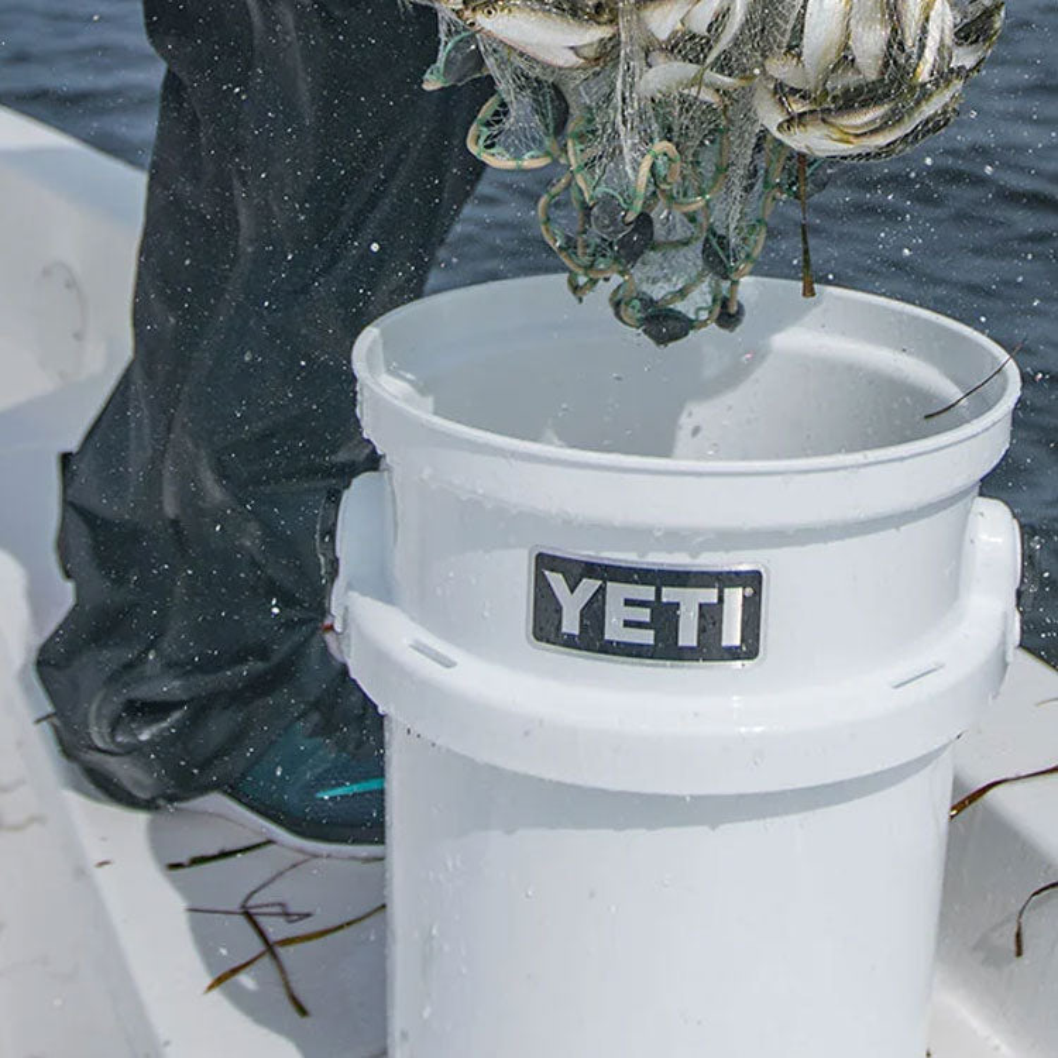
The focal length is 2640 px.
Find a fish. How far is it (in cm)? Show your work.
Location: (861, 120)
Edges: (765, 126), (954, 112)
Size in pixels = √((954 − 765)² + (126 − 112)²) = 190 px
Real size ≈ 8.9 cm
Depth = focal length × real size ÷ size in pixels = 2640 × 8.9 ÷ 190 = 123.7 cm
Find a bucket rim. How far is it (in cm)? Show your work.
Location: (691, 464)
Edges: (359, 391), (1013, 408)
Size in pixels = √((1013 − 359)² + (408 − 391)²) = 654 px
Real size ≈ 31.3 cm
Depth = focal length × real size ÷ size in pixels = 2640 × 31.3 ÷ 654 = 126.3 cm
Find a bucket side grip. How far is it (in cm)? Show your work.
Location: (995, 563)
Edges: (985, 497), (1009, 663)
Size in pixels = √((1009 − 985)² + (663 − 497)²) = 168 px
Real size ≈ 8.9 cm
Depth = focal length × real size ÷ size in pixels = 2640 × 8.9 ÷ 168 = 139.9 cm
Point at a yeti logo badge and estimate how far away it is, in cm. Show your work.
Location: (645, 611)
Edges: (532, 600), (758, 619)
Size in pixels = √((758 − 532)² + (619 − 600)²) = 227 px
Real size ≈ 10.9 cm
Depth = focal length × real size ÷ size in pixels = 2640 × 10.9 ÷ 227 = 126.8 cm
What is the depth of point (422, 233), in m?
1.79
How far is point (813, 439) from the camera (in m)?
1.53
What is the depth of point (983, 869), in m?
1.72
